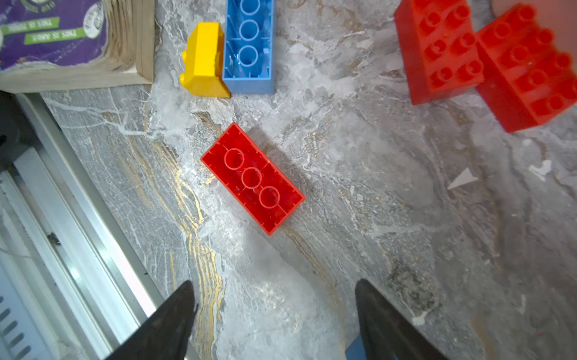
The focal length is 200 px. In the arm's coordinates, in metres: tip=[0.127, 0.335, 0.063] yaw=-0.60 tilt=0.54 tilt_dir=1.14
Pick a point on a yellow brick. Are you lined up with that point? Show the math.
Yellow brick: at (204, 61)
Going straight down, the gripper lands at: (279, 255)
Error right in the image ≈ -0.042 m
Error up in the image ≈ 0.119 m
Image right, in the arm's axes = (cos(yaw), sin(yaw)) = (cos(-0.60), sin(-0.60)) = (0.825, -0.565)
Image up, in the arm's axes = (-sin(yaw), cos(yaw)) = (0.565, 0.825)
Move = error right × image right + error up × image up = -0.042 × (0.825, -0.565) + 0.119 × (0.565, 0.825) = (0.033, 0.122) m
New position = tip + move = (0.127, 0.335) + (0.033, 0.122) = (0.160, 0.457) m
Distance to move = √(0.033² + 0.122²) = 0.126 m
Lined up (within 0.02 m)? 0.126 ≥ 0.02, so no
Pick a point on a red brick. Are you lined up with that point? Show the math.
Red brick: at (252, 178)
Going straight down, the gripper lands at: (279, 255)
Error right in the image ≈ -0.016 m
Error up in the image ≈ 0.051 m
Image right, in the arm's axes = (cos(yaw), sin(yaw)) = (cos(-0.60), sin(-0.60)) = (0.825, -0.565)
Image up, in the arm's axes = (-sin(yaw), cos(yaw)) = (0.565, 0.825)
Move = error right × image right + error up × image up = -0.016 × (0.825, -0.565) + 0.051 × (0.565, 0.825) = (0.016, 0.051) m
New position = tip + move = (0.127, 0.335) + (0.016, 0.051) = (0.143, 0.386) m
Distance to move = √(0.016² + 0.051²) = 0.053 m
Lined up (within 0.02 m)? 0.053 ≥ 0.02, so no
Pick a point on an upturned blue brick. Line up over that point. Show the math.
Upturned blue brick: at (248, 46)
Going straight down, the gripper lands at: (279, 255)
Error right in the image ≈ -0.017 m
Error up in the image ≈ 0.131 m
Image right, in the arm's axes = (cos(yaw), sin(yaw)) = (cos(-0.60), sin(-0.60)) = (0.825, -0.565)
Image up, in the arm's axes = (-sin(yaw), cos(yaw)) = (0.565, 0.825)
Move = error right × image right + error up × image up = -0.017 × (0.825, -0.565) + 0.131 × (0.565, 0.825) = (0.060, 0.118) m
New position = tip + move = (0.127, 0.335) + (0.060, 0.118) = (0.187, 0.453) m
Distance to move = √(0.060² + 0.118²) = 0.132 m
Already lined up (within 0.02 m)? 0.132 ≥ 0.02, so no
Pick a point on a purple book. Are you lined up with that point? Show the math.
Purple book: at (62, 40)
Going straight down, the gripper lands at: (279, 255)
Error right in the image ≈ -0.146 m
Error up in the image ≈ 0.140 m
Image right, in the arm's axes = (cos(yaw), sin(yaw)) = (cos(-0.60), sin(-0.60)) = (0.825, -0.565)
Image up, in the arm's axes = (-sin(yaw), cos(yaw)) = (0.565, 0.825)
Move = error right × image right + error up × image up = -0.146 × (0.825, -0.565) + 0.140 × (0.565, 0.825) = (-0.041, 0.198) m
New position = tip + move = (0.127, 0.335) + (-0.041, 0.198) = (0.086, 0.533) m
Distance to move = √((-0.041)² + 0.198²) = 0.202 m
Lined up (within 0.02 m)? 0.202 ≥ 0.02, so no
